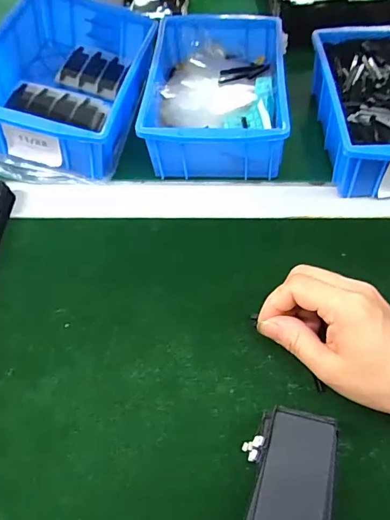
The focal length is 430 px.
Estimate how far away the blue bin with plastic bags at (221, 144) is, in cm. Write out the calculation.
Opposite edges: (212, 15), (212, 178)
Real span ≈ 17.3 cm
Span in pixels = 178 - 15 = 163 px
Distance = focal length × real span / span in pixels = 430 × 17.3 / 163 = 45.6 cm
